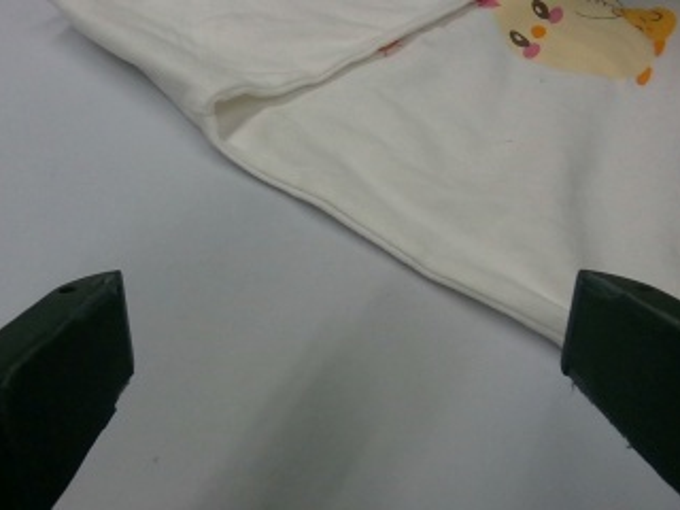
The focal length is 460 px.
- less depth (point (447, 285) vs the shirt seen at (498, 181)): Point (447, 285)
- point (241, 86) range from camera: 206 millimeters
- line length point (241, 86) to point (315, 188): 61 millimeters
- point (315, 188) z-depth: 194 millimeters
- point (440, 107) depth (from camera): 228 millimeters
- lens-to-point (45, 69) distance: 227 millimeters
